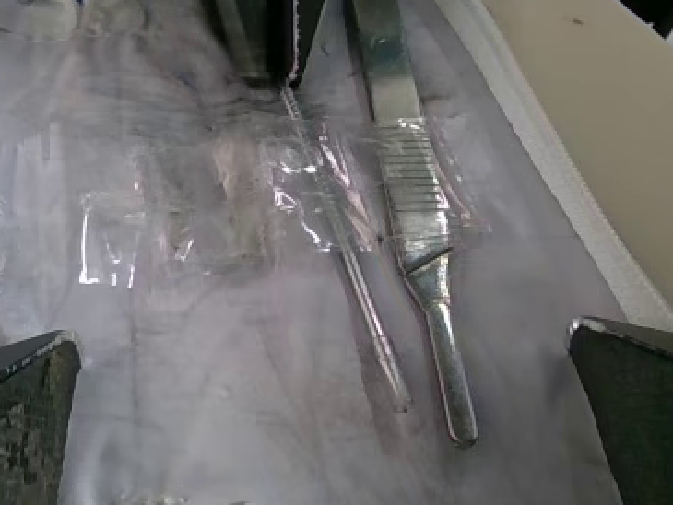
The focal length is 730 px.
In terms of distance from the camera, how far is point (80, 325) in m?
0.105

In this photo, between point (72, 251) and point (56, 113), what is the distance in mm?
37

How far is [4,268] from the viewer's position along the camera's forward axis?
0.109 m

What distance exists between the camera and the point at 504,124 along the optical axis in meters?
0.139

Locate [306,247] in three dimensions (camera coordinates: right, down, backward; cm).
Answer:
(-0.5, -0.1, -11.8)

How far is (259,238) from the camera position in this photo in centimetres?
11.8

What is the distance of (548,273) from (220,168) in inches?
2.27

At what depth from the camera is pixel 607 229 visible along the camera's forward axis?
121 mm

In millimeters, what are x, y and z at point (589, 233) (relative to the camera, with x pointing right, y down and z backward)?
(40, -3, -121)

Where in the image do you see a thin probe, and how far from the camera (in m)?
[358, 286], 0.113 m

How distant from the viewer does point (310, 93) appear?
141 mm

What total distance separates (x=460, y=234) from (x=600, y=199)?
3.1cm

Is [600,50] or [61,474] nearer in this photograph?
[61,474]

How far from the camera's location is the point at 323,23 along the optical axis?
6.12 inches

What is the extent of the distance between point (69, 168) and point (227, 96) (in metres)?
0.034

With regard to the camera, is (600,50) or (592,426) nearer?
(592,426)

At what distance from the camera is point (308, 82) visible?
0.143m

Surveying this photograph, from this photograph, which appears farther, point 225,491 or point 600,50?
point 600,50
